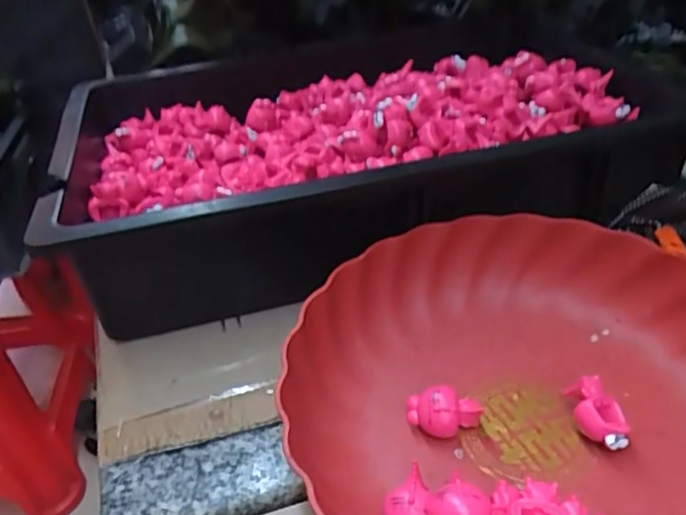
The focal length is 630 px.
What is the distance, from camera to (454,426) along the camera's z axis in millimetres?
323

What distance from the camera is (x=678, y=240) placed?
17.14 inches

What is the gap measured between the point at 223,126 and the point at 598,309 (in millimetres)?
344

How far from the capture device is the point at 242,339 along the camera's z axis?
1.325 feet

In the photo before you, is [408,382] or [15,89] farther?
[15,89]

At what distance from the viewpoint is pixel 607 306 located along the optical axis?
0.384 meters

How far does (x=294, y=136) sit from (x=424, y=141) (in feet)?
0.389

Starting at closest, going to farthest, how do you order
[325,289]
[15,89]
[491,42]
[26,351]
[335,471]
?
[335,471] < [325,289] < [491,42] < [15,89] < [26,351]

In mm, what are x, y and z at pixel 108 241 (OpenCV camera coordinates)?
(-130, -9, 348)

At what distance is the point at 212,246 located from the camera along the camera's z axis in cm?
36.5

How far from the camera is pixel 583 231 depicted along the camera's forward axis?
385 mm

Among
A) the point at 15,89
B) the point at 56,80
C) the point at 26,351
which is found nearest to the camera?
the point at 15,89

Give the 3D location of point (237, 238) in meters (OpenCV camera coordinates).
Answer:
(-0.062, -0.011, 0.371)

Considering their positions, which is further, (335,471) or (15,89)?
(15,89)

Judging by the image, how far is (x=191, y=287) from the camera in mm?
397

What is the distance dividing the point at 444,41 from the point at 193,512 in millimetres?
534

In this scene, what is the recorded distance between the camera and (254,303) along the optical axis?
41.4 centimetres

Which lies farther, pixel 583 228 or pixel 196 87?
pixel 196 87

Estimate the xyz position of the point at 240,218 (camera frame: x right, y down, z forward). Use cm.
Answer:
(-5.8, -2.2, 35.9)

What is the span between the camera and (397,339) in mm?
378

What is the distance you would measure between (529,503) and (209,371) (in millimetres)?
198

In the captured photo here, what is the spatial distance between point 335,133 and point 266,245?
0.586 ft

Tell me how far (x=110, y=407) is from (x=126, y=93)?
368 millimetres
